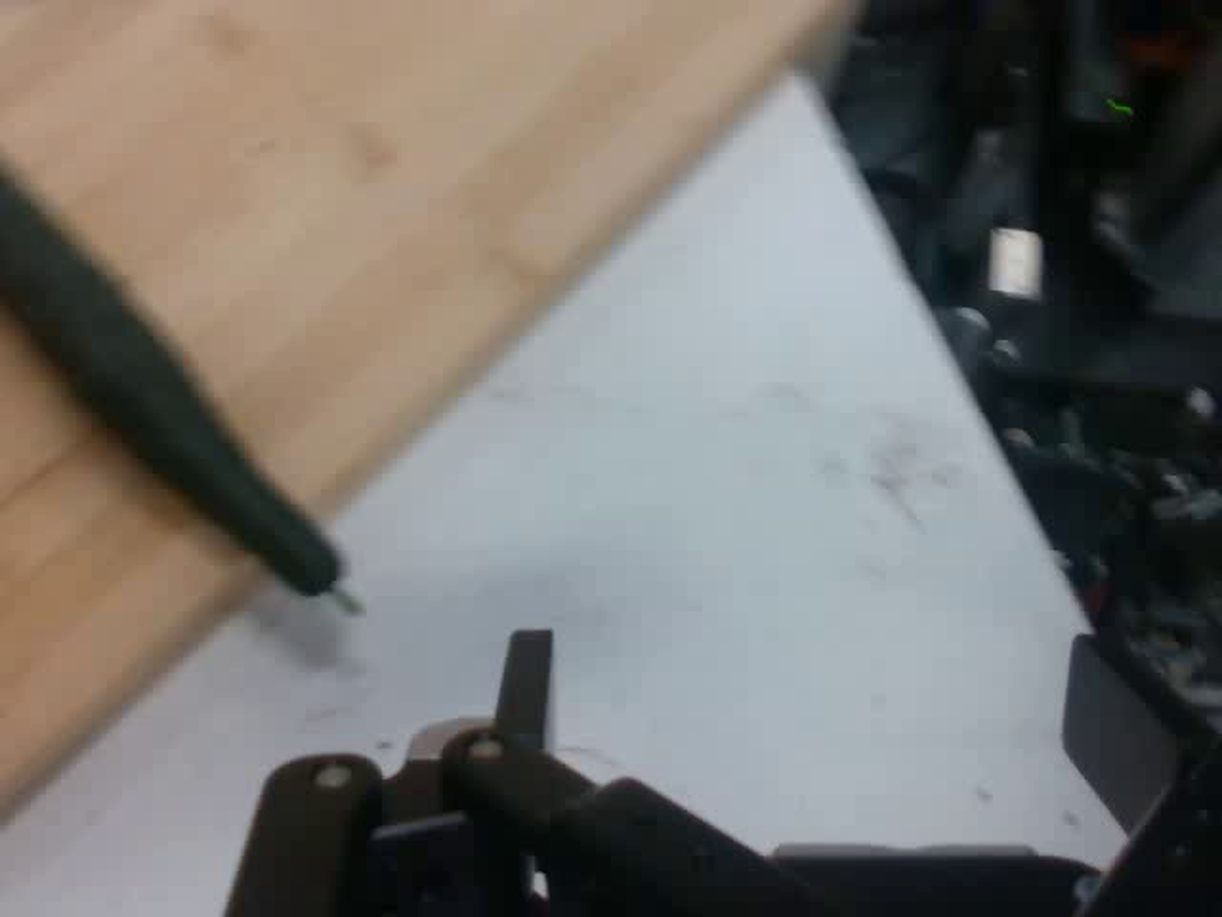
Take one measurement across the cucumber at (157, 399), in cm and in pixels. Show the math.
True size: about 3.2 cm
Opposite edges: (112, 438), (186, 375)
Apparent size = sqrt((186 - 112)^2 + (438 - 375)^2) = 97 px
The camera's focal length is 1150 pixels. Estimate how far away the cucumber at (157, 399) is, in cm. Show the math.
Distance = focal length * true size / apparent size = 1150 * 3.2 / 97 = 37.9 cm
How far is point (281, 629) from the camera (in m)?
0.386
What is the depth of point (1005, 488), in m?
0.387
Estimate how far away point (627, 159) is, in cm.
41.0
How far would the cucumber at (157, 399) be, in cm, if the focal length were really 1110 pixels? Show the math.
Distance = focal length * true size / apparent size = 1110 * 3.2 / 97 = 36.6 cm
